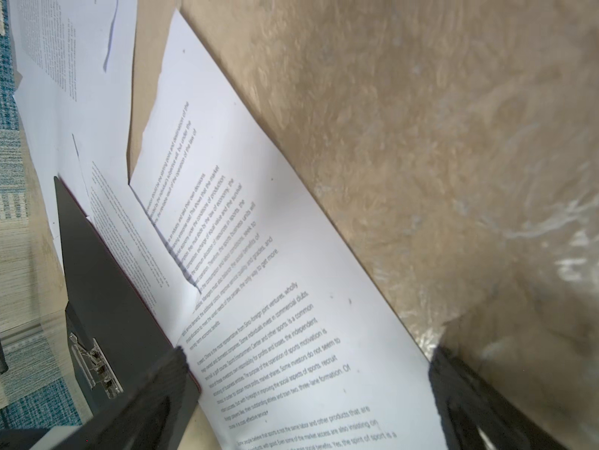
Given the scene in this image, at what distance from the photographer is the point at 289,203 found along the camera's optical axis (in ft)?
0.403

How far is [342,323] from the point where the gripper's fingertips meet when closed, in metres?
0.030

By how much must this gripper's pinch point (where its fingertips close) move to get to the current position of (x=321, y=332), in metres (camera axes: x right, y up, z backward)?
(0.008, -0.001, -0.033)

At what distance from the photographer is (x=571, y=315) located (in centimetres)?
7.0

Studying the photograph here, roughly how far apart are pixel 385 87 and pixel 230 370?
193 millimetres

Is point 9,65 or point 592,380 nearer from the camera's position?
point 592,380

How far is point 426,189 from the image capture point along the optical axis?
8.5cm

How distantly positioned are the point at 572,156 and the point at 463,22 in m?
0.046

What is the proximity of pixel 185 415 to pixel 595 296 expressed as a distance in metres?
0.307

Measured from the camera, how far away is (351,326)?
0.116 meters

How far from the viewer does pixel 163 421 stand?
8.5cm

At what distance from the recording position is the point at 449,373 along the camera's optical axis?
0.082 m

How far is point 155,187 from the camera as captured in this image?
0.637ft

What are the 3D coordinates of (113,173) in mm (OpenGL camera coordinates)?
(-164, 43, -231)

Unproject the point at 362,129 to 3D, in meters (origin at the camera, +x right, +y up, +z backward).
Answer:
(0.024, 0.034, -0.094)

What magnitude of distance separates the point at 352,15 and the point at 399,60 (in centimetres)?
2.4

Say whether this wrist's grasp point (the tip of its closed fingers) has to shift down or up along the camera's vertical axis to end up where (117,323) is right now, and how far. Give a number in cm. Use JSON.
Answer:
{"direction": "down", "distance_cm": 6.0}

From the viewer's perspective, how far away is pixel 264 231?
0.449 feet

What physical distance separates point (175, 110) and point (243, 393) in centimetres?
18.4

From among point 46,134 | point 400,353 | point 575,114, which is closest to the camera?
point 575,114

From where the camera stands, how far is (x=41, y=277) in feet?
1.919

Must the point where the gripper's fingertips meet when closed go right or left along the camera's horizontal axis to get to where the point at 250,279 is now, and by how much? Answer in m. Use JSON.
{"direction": "left", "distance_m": 0.032}

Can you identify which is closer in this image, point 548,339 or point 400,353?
point 548,339

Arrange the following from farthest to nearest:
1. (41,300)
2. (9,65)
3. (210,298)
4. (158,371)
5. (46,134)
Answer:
(41,300) → (9,65) → (46,134) → (210,298) → (158,371)

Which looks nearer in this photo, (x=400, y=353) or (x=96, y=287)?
(x=400, y=353)

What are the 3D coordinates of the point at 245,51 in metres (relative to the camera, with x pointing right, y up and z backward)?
(-0.025, 0.076, -0.119)

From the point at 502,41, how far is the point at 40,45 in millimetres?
404
